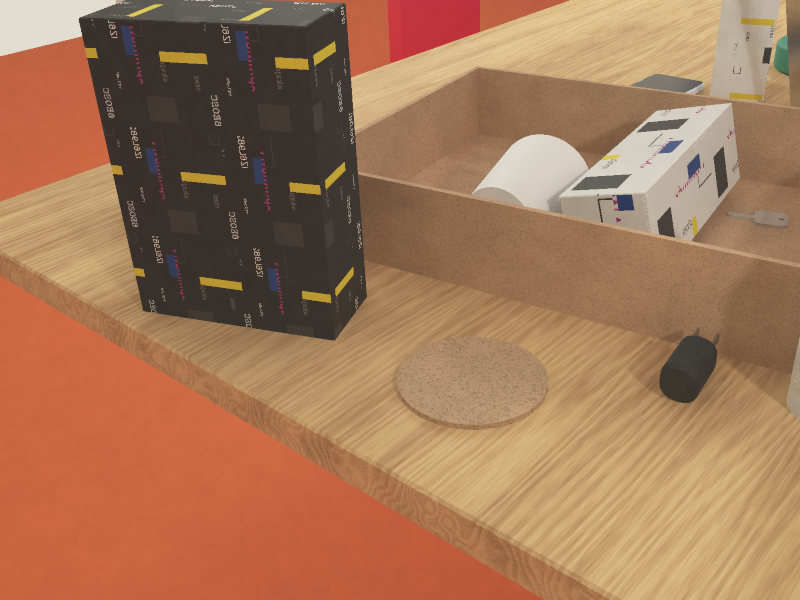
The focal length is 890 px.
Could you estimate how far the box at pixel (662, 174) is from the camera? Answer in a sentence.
In camera coordinates, the box at pixel (662, 174) has a depth of 63.4 centimeters.
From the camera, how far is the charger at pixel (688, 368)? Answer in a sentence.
Looking through the camera, the charger at pixel (688, 368) is about 52.8 centimeters away.
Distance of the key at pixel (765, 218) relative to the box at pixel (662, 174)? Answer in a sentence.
A string stretched from the box at pixel (662, 174) to the key at pixel (765, 218) would measure 16.3 centimeters.
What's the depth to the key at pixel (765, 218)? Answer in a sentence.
The depth of the key at pixel (765, 218) is 74.4 centimeters.
